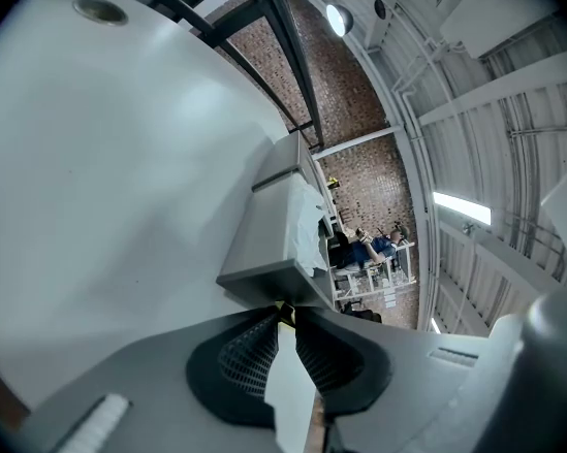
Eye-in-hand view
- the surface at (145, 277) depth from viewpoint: 63 millimeters
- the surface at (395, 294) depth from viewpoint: 3282 millimeters
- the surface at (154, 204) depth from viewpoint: 79 millimeters
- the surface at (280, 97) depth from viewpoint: 2640 millimeters
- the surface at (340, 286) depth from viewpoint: 3489 millimeters
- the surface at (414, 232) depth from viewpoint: 2755 millimeters
